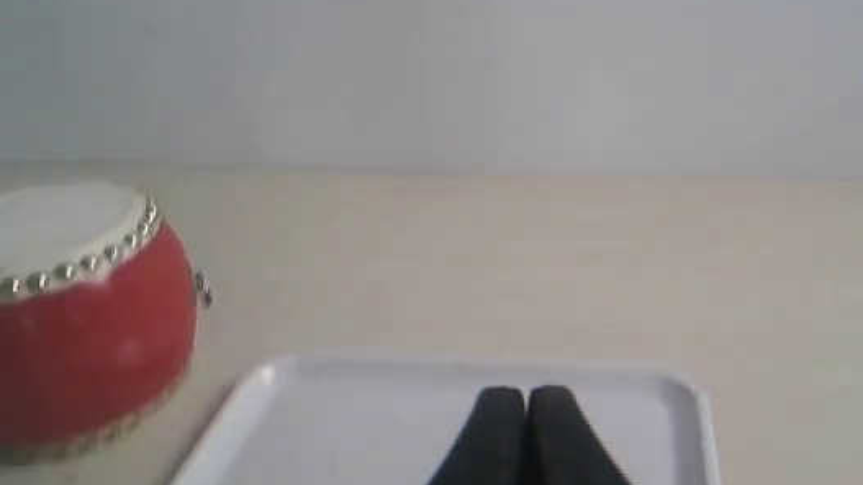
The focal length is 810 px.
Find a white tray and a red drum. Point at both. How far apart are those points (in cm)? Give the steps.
White tray: at (248, 420), depth ≈ 44.4 cm
Red drum: at (82, 312), depth ≈ 39.5 cm
Offset in the image plane ≈ 9.0 cm
Depth offset = 44.4 − 39.5 = 4.9 cm
Total distance = √(offset in the image plane² + depth offset²) = √(9.0² + 4.9²) = 10.2 cm
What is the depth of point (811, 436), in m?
0.420
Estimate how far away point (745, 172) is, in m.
0.679
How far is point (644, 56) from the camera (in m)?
0.638
